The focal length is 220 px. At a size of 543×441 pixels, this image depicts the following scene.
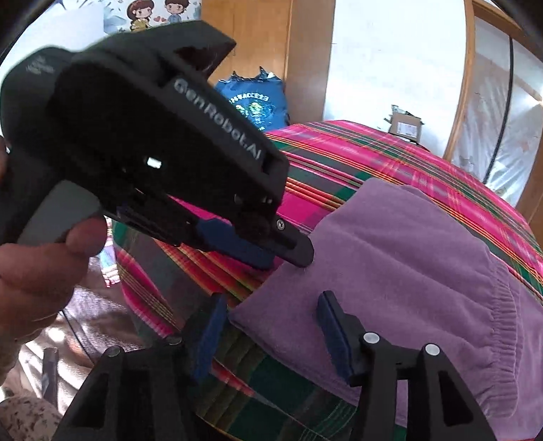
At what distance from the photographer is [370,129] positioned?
587 millimetres

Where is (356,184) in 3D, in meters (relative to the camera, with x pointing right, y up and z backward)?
(0.108, 0.047, -0.260)

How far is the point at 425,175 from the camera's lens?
338 millimetres

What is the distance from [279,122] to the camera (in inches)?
31.68

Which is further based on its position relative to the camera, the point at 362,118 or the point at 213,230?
the point at 362,118

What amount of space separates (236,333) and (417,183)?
1.130ft

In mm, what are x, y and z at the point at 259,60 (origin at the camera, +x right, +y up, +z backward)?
(-69, 919, -985)

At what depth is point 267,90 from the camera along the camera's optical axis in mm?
726

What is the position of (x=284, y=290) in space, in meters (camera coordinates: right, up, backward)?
(0.007, -0.040, -0.121)

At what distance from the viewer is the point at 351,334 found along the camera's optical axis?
2.86 inches

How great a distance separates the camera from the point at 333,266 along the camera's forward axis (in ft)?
0.440

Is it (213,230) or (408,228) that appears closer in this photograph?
(213,230)

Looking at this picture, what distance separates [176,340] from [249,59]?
137.7 centimetres

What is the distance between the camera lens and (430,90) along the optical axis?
899 mm

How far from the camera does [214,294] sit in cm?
9.8

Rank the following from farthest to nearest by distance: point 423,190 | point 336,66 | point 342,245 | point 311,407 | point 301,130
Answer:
point 336,66, point 301,130, point 423,190, point 342,245, point 311,407

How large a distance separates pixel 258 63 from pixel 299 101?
1.144 ft

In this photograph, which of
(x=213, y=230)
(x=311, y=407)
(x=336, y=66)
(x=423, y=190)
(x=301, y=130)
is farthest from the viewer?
(x=336, y=66)

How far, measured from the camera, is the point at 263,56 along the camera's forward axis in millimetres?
958

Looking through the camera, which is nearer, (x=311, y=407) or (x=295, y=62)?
(x=311, y=407)

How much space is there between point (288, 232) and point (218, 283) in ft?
0.193

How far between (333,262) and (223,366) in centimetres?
9.4

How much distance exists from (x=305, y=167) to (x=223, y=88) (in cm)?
63.8
